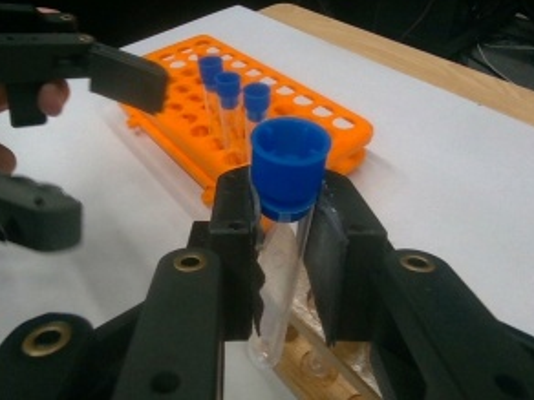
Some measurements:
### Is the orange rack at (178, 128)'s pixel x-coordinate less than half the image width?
yes

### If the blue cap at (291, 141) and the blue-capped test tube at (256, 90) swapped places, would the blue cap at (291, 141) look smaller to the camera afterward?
yes

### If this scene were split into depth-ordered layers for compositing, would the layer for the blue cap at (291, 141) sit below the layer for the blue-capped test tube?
no

